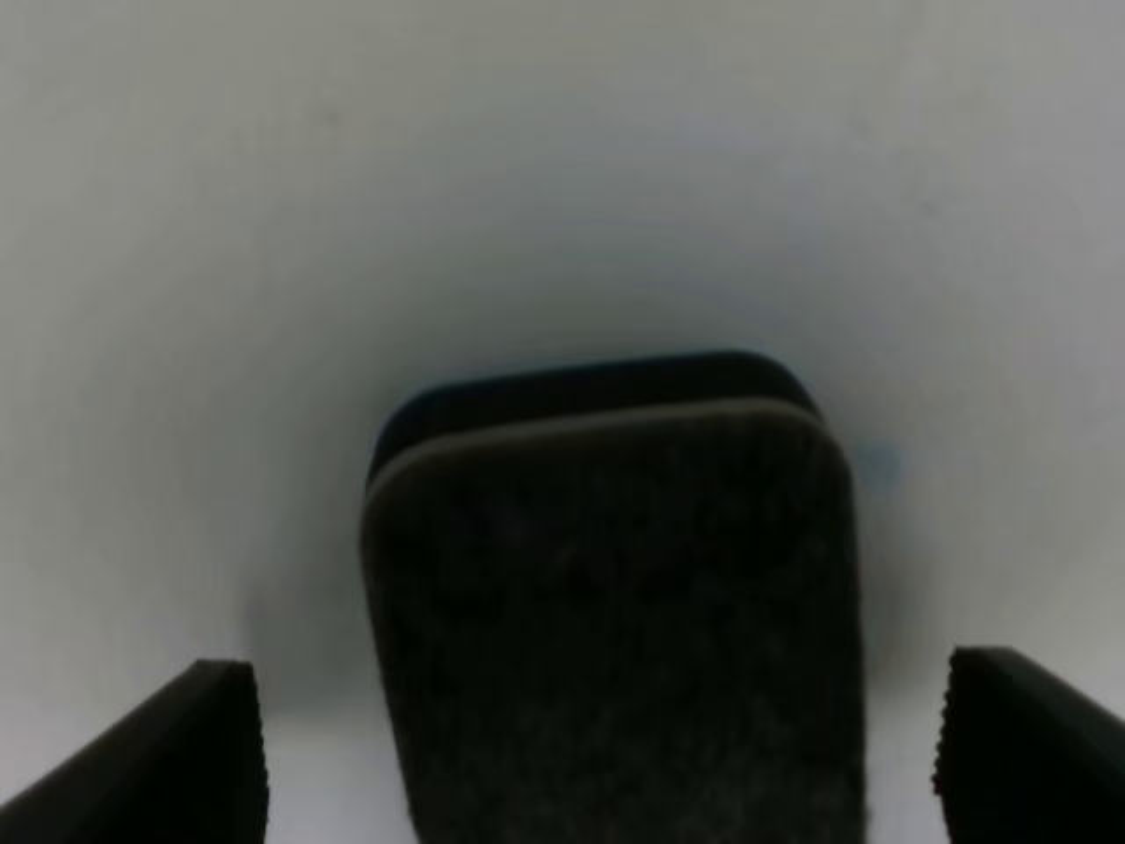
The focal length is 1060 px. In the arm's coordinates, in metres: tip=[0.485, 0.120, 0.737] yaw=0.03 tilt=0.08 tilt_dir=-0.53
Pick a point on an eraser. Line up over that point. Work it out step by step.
Eraser: at (617, 614)
Spot straight below the gripper: (599, 690)
Gap right in the picture ≈ 0.002 m
Gap up in the picture ≈ 0.017 m
Picture right, in the arm's axes = (cos(yaw), sin(yaw)) = (cos(0.03), sin(0.03)) = (1.000, 0.030)
Picture up, in the arm's axes = (-sin(yaw), cos(yaw)) = (-0.030, 1.000)
Move = gap right * picture right + gap up * picture up = 0.002 * (1.000, 0.030) + 0.017 * (-0.030, 1.000) = (0.001, 0.017) m
New position = tip + move = (0.485, 0.120) + (0.001, 0.017) = (0.486, 0.137) m
Length of the move = sqrt(0.001^2 + 0.017^2) = 0.017 m
Already lined up (within 0.02 m)? 0.017 < 0.02, so yes
